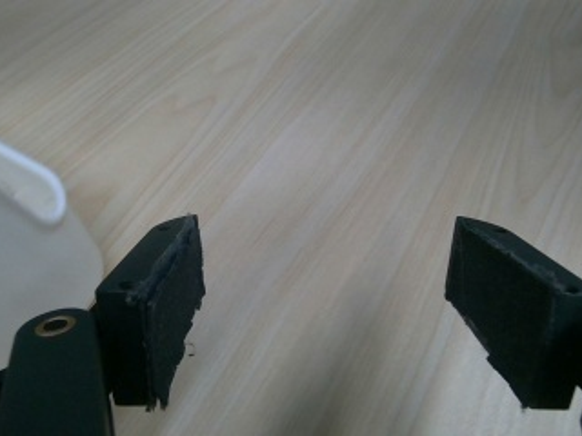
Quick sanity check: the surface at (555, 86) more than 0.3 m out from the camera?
No.
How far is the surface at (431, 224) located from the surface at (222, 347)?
0.106 m.
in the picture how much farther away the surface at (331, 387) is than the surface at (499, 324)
0.064 m.
